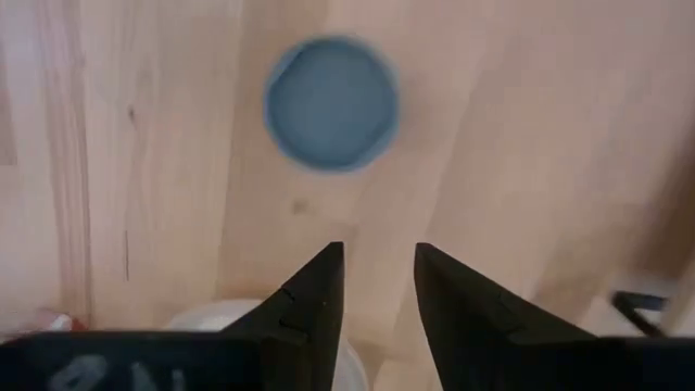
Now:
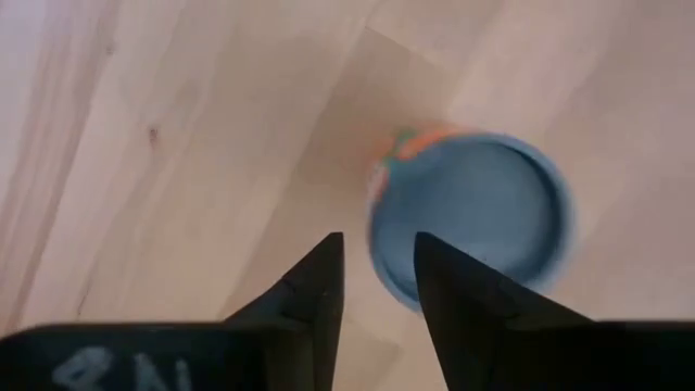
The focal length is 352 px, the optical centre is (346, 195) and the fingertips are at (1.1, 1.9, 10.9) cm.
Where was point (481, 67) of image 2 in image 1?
out of view
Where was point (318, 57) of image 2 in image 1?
[221, 26]
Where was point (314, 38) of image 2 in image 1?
[213, 14]
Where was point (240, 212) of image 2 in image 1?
[208, 155]
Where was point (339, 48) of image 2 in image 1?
[233, 15]
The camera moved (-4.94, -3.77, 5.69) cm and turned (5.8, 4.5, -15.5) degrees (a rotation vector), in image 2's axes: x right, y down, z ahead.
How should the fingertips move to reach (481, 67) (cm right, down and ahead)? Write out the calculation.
Same point in image 1: out of view, so can't triangulate
Depth by eye ≈ 15.0 cm
Right of the camera = (x - centre x) × depth / focal length = (481 - 346) × 15.0 / 352 = 5.8 cm
Down from the camera = (y - centre y) × depth / focal length = (67 - 195) × 15.0 / 352 = -5.5 cm
From the fingertips = (right, down, depth) - fingertips = (5.8, -5.5, 15.0) - (1.1, 1.9, 10.9) = (4.7, -7.4, 4.1) cm
Would the fingertips close on that exact spot? no
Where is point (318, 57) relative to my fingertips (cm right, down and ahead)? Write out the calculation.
Same point in image 1: (221, 26)
Lens distortion: small
Corrected for the turn = (221, 26) rotated by (-5.8, -4.5, 15.5) degrees = (241, 34)
Shift in x = 241 - 318 = -77 px
Pixels from centre = 241 - 346 = -105 px
Depth = (focal length × move right - pixels from centre × move ahead) / shift = (352 × (-4.94) - (-105) × 5.69) / (-77) = (-1738.88 - (-597.45)) / (-77) = -1141.43 / (-77) = 14.8 cm
Right of the camera = (x - centre x) × depth / focal length = (318 - 346) × 14.8 / 352 = -1.2 cm
Down from the camera = (y - centre y) × depth / focal length = (57 - 195) × 14.8 / 352 = -5.8 cm
From the fingertips = (right, down, depth) - fingertips = (-1.2, -5.8, 14.8) - (1.1, 1.9, 10.9) = (-2.3, -7.7, 3.9) cm
Would the fingertips close on that exact spot? no
